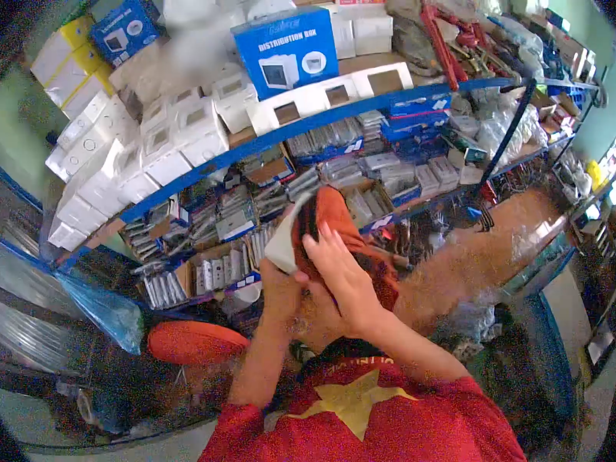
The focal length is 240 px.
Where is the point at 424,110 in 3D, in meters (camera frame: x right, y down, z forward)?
(0.468, -0.489, 0.786)

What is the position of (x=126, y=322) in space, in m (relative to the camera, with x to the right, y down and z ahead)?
(-0.608, 0.304, 0.575)

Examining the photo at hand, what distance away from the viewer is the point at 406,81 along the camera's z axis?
0.349 metres

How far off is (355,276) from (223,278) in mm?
693

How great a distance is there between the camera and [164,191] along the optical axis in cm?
36.9

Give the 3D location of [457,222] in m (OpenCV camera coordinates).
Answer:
(0.915, -0.055, 1.251)

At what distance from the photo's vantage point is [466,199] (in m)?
1.259

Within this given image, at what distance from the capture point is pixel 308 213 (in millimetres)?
240

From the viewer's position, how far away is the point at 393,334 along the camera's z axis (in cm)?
27.5

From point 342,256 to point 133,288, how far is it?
813 mm

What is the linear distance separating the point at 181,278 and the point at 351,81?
828 millimetres

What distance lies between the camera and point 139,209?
389mm

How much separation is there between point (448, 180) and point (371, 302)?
2.441ft

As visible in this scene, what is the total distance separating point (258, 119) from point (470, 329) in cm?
113.9

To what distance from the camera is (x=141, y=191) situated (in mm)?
344

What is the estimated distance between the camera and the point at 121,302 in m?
0.596

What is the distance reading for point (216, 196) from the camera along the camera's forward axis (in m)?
0.905
